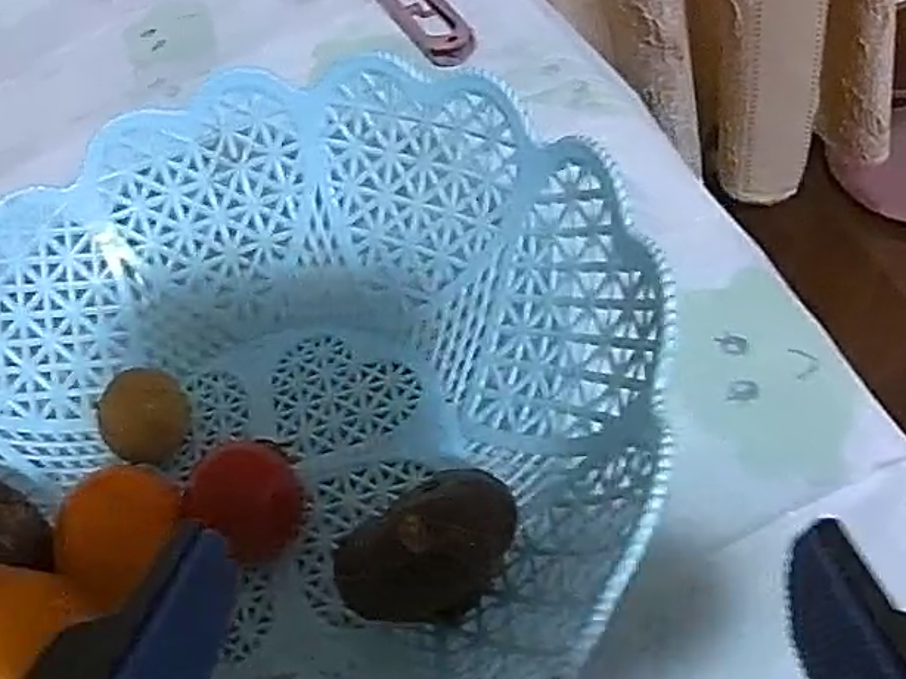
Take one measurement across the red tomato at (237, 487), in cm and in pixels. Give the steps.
Physical size: about 2.9 cm
Edge pixels: (202, 458), (294, 536)
Size in the image = sqrt((294 - 202)^2 + (536 - 458)^2) = 121 px
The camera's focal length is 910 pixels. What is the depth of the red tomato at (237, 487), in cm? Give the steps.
Depth = focal length * physical size / size in the image = 910 * 2.9 / 121 = 21.8 cm
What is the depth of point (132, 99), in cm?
36.3
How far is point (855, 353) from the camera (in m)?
1.038
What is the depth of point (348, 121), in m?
0.250
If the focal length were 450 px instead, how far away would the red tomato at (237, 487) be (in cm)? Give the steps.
Depth = focal length * physical size / size in the image = 450 * 2.9 / 121 = 10.8 cm
